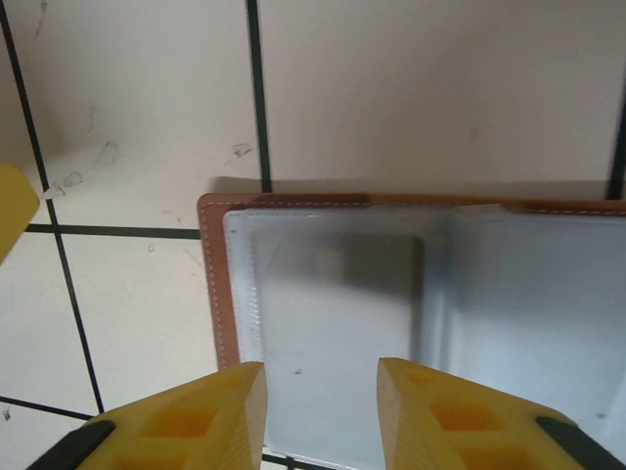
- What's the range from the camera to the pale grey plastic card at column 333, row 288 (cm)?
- 12 centimeters
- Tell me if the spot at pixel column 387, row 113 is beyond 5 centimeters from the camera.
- yes
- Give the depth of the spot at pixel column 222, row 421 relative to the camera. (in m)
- 0.06 meters
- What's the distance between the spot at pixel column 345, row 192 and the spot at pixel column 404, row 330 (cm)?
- 5 centimeters
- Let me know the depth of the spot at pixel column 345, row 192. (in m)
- 0.12 meters
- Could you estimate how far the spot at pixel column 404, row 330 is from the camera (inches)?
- 5 inches
